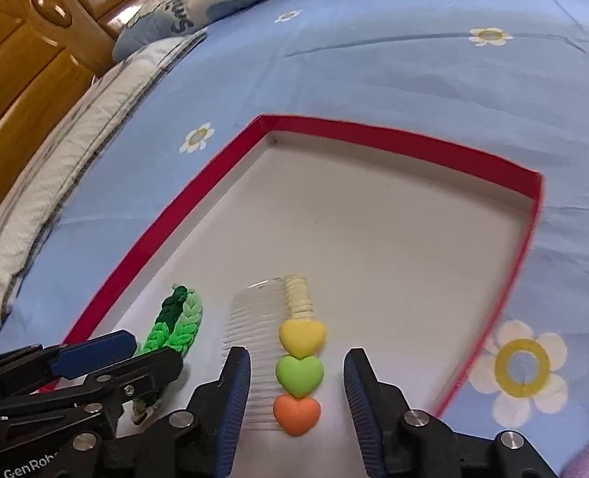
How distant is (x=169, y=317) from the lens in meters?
0.19

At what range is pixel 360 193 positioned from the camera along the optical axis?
197 millimetres

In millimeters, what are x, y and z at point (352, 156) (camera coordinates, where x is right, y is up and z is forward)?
(39, 56, 217)

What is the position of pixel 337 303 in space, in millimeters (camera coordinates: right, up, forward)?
(21, -32, 161)

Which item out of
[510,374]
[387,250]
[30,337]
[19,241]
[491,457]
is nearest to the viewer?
[491,457]

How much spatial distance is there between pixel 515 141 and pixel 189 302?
0.23m

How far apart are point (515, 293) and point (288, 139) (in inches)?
7.69

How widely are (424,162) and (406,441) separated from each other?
0.15m

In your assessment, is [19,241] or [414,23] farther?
[19,241]

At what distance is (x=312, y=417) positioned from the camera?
125 mm

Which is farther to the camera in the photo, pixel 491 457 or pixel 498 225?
pixel 498 225

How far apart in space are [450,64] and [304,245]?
0.20 metres

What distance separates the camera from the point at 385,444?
0.07 m

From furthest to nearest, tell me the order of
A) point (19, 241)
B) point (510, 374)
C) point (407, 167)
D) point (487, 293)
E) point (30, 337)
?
point (19, 241) → point (30, 337) → point (407, 167) → point (487, 293) → point (510, 374)

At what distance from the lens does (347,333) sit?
0.489 ft

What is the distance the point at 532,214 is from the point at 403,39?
25.0cm

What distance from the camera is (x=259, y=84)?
34.4cm

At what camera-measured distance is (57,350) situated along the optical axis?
0.484 ft

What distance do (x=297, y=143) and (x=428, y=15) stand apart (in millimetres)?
252

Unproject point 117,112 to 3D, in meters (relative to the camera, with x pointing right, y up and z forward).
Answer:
(-0.325, 0.243, 0.521)

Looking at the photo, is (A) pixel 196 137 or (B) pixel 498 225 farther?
(A) pixel 196 137

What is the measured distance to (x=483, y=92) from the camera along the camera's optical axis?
0.20m

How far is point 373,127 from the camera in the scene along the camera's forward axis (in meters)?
0.19
